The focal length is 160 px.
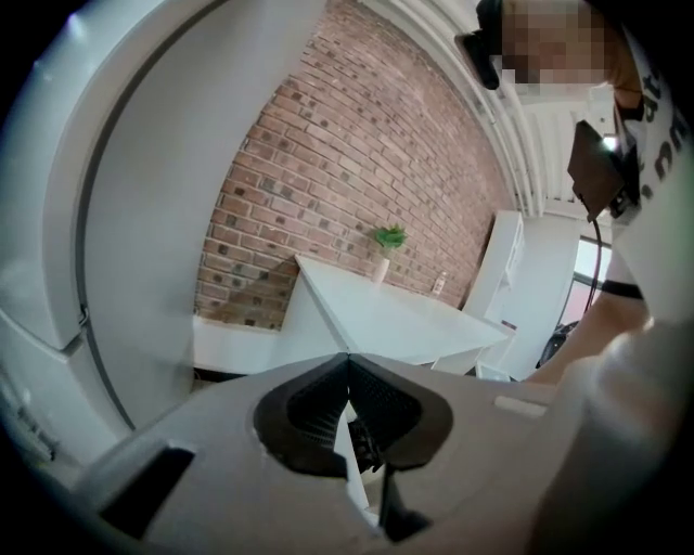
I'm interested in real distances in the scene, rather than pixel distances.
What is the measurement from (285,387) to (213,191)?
0.599 metres

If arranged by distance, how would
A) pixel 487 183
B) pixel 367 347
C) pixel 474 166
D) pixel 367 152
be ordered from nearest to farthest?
pixel 367 347, pixel 367 152, pixel 474 166, pixel 487 183

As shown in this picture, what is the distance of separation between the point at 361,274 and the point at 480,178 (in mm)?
1588

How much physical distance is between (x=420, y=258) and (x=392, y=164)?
640 millimetres

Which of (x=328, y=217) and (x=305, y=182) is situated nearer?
(x=305, y=182)

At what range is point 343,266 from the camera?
0.834m

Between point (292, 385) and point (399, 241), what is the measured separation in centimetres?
74.9

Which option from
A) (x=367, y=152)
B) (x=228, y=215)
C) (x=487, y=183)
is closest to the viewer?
(x=228, y=215)

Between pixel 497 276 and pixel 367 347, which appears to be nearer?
pixel 367 347

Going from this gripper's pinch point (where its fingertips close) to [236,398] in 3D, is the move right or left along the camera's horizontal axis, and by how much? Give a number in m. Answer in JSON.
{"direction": "left", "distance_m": 0.056}

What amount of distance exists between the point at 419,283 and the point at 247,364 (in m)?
1.211

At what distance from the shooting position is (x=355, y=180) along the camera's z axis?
28.27 inches

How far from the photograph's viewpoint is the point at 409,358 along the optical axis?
22.0 centimetres

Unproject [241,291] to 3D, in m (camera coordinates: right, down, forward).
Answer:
(-0.476, 0.069, 0.636)

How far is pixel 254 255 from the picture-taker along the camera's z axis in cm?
62.2

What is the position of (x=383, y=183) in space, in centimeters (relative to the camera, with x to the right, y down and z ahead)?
(17.3, -48.3, 78.8)

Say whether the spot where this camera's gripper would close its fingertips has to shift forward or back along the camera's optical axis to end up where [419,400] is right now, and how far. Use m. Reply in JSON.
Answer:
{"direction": "back", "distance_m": 0.056}

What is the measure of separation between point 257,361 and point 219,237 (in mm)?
612

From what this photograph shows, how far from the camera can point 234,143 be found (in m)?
0.371

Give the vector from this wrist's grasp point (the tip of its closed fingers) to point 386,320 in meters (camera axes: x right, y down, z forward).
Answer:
(0.077, 0.053, 0.262)

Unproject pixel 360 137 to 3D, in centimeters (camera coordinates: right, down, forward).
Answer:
(4.8, -67.0, 65.4)

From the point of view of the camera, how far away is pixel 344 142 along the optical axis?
633 mm

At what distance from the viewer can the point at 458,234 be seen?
1.255 m

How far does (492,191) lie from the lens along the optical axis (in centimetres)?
141.4

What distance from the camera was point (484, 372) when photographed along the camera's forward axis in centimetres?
16.7

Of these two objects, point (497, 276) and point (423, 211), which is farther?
point (497, 276)

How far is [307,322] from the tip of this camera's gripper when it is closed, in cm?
34.9
